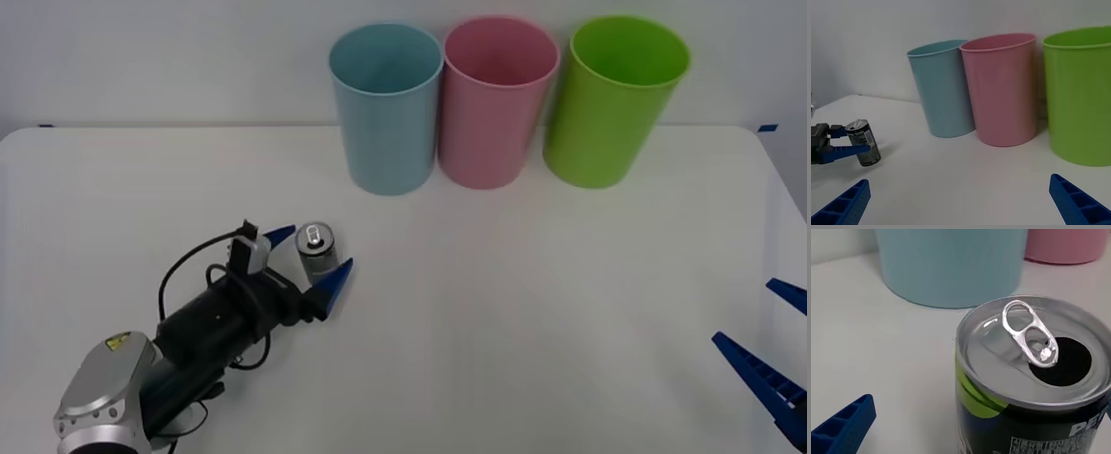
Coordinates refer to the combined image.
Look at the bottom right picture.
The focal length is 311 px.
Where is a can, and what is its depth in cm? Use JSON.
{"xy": [1033, 422], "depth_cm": 8.3}
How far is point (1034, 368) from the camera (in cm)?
9.2
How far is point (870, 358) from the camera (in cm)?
23.5
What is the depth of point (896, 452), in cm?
17.4
